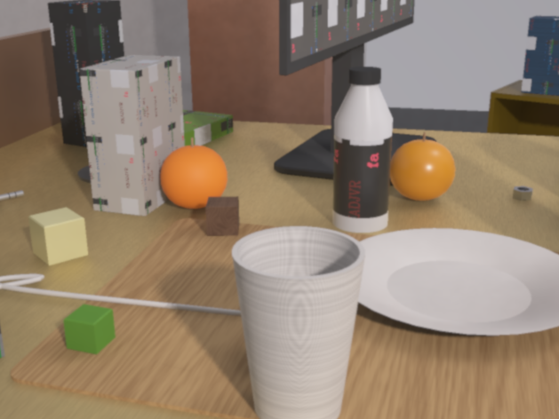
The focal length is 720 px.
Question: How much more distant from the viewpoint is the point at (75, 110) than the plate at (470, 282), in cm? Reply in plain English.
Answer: My estimate is 42.6 cm.

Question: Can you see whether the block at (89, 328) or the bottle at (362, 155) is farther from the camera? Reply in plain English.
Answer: the bottle

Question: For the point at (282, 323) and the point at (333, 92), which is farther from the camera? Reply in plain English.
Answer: I'd go with the point at (333, 92).

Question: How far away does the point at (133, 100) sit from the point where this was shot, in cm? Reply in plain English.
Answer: About 71.7 cm from the camera.

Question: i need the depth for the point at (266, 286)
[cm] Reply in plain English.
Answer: The depth is 37.4 cm.

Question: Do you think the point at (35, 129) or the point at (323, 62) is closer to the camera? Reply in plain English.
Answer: The point at (35, 129).

